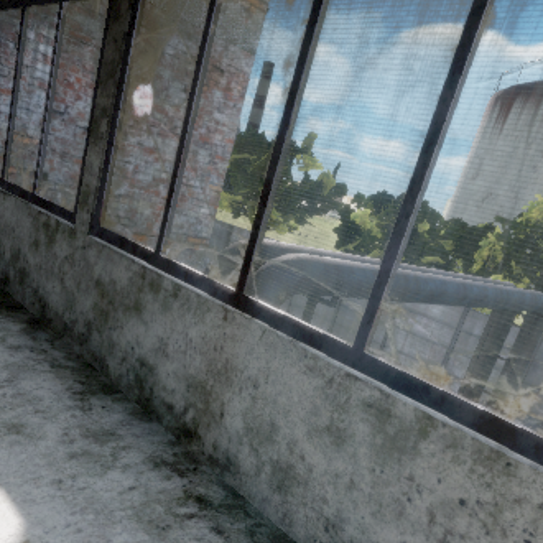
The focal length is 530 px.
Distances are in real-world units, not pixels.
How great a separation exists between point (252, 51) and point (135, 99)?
215 centimetres

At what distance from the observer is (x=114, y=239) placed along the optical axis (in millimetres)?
3353

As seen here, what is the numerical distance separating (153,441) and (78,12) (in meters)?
5.68

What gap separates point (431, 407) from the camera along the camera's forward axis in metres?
1.88

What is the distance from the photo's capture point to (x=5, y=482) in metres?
1.97

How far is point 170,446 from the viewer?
2.65 metres

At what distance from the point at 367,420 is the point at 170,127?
6.55 metres

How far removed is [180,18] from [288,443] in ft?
22.0

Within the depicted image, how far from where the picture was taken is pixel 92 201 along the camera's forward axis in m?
3.51

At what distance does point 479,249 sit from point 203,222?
18.2 meters

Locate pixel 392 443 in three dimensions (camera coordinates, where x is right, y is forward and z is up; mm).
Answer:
(442, 1936, -645)

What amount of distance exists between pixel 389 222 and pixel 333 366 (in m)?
30.1

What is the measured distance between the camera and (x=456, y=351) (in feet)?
72.9

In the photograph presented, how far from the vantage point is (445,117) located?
6.49 feet

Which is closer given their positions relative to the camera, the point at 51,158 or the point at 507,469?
the point at 507,469

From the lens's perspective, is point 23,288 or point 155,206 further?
point 155,206

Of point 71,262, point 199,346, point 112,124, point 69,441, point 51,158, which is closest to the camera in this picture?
point 69,441

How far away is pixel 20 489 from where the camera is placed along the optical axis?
6.42 feet

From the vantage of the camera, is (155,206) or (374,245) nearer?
(155,206)

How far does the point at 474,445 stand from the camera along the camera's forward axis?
175cm

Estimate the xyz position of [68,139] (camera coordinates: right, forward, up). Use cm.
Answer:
(-259, 671, 164)

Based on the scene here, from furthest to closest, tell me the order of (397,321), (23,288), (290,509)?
(397,321) > (23,288) > (290,509)

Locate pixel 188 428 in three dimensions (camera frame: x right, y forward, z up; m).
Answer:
(-0.45, 2.70, -0.85)
